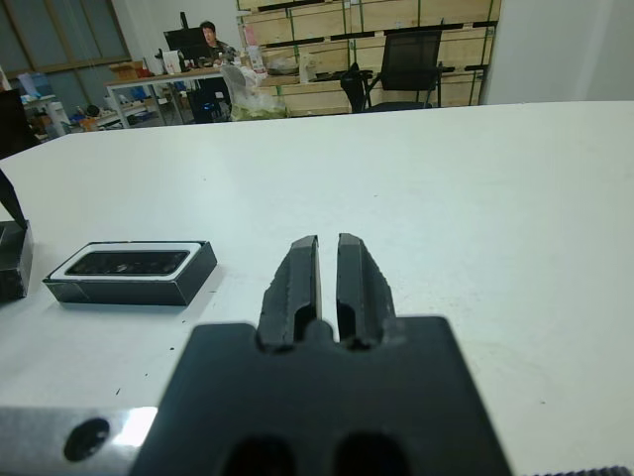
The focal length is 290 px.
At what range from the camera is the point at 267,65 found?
8.705ft

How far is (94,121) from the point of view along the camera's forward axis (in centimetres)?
352.3

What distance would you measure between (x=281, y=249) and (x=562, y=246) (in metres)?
0.224

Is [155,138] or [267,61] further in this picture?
[267,61]

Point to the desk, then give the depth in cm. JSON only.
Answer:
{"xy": [555, 198], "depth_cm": 28.3}

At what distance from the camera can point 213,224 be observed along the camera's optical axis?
303mm

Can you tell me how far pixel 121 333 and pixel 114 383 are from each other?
0.039 metres

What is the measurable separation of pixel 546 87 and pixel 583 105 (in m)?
1.829

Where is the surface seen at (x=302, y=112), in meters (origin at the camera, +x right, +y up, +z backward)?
(-0.215, 1.237, -2.564)

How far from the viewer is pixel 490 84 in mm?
2239

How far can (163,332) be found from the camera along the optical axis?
0.193m

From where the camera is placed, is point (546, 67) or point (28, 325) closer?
point (28, 325)

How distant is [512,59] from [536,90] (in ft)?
0.982

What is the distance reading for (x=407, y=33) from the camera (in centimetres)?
196.2

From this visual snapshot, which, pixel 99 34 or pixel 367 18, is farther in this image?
pixel 99 34

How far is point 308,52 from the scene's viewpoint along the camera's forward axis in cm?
247.8

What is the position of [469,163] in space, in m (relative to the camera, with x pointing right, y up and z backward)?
(0.178, 0.114, -0.368)

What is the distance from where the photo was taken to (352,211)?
29.8 centimetres
